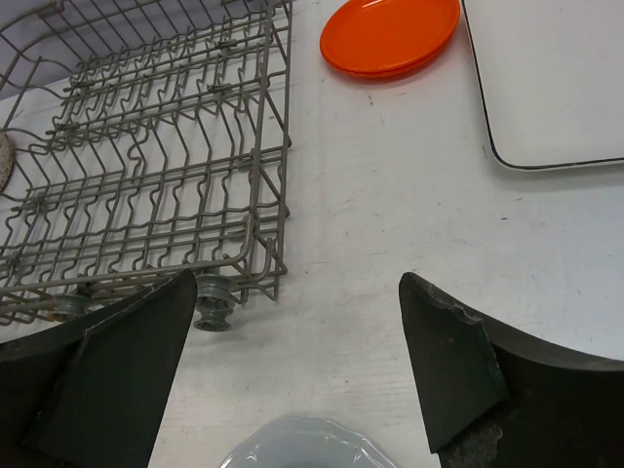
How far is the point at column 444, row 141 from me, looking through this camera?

It's 351 millimeters away.

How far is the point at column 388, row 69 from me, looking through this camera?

It's 386 millimeters away.

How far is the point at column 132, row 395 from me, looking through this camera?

It's 99 millimeters away.

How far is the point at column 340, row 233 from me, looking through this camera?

It's 338 millimeters away.

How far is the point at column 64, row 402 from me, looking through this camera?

It's 72 millimeters away.

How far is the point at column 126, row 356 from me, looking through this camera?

It's 95 millimeters away.

